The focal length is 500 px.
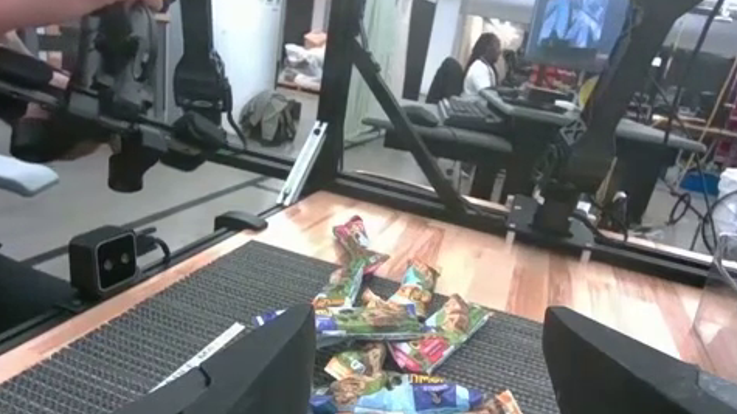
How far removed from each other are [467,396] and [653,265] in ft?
1.69

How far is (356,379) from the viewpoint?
34.8cm

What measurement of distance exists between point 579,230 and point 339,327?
49.9 cm

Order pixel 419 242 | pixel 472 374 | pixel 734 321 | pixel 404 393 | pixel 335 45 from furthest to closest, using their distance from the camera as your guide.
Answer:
pixel 335 45
pixel 419 242
pixel 734 321
pixel 472 374
pixel 404 393

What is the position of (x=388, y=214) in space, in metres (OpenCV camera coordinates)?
(0.031, 0.013, 0.775)

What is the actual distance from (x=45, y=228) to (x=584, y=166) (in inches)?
102.02

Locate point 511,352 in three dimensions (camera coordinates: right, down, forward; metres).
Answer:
(0.130, 0.133, 0.449)

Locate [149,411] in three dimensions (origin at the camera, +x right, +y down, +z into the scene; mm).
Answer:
(-27, 25, 62)

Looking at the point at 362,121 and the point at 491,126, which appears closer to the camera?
the point at 362,121

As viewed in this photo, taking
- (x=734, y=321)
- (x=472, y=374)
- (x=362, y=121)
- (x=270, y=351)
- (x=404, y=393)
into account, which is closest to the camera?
(x=270, y=351)

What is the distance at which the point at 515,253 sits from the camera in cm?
70.6

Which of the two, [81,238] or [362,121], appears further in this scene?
[362,121]

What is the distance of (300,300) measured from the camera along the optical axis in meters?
0.49

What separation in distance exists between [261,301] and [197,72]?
1.631 ft

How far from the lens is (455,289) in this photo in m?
0.56

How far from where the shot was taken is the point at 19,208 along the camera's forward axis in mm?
2667

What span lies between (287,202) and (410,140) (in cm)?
21.1

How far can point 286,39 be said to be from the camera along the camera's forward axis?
5.16m

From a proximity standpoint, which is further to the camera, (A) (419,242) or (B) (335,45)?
(B) (335,45)

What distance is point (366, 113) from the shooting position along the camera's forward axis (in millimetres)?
857

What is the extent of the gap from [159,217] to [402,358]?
8.653ft

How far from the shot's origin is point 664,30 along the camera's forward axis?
22.44 inches

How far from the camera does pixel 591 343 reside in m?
0.08
